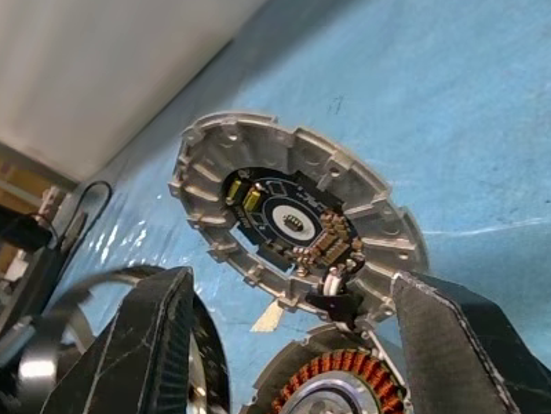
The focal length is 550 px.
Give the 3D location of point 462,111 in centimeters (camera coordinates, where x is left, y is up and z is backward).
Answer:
(-8.7, 4.5, -26.4)

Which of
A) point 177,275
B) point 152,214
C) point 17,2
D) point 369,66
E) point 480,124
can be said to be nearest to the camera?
point 177,275

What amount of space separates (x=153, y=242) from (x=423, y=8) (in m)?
0.357

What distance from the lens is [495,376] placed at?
7.1cm

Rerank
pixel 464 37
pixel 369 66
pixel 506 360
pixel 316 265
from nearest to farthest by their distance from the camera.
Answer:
pixel 506 360 → pixel 316 265 → pixel 464 37 → pixel 369 66

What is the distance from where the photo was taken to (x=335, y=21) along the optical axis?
1.551 feet

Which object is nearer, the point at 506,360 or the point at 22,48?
the point at 506,360

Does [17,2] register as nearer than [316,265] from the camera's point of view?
No

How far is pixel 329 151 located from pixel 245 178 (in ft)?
0.129

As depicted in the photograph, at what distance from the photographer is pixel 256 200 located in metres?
0.176

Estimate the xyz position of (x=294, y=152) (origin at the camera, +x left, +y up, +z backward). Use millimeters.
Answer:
(-5, 14, -146)

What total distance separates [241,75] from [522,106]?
1.421ft

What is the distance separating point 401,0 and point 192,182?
0.269 metres

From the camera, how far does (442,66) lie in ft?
0.975

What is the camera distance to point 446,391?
3.27 inches

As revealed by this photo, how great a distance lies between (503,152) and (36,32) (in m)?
0.849

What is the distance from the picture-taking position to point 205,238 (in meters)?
0.202

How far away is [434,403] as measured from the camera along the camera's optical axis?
0.291ft

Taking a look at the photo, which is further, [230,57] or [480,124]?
[230,57]

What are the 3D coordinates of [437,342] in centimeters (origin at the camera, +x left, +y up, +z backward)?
(-2.5, -2.2, -8.7)

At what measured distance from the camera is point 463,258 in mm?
217

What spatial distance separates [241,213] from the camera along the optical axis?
0.185 meters

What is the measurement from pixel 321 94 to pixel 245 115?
0.894 feet
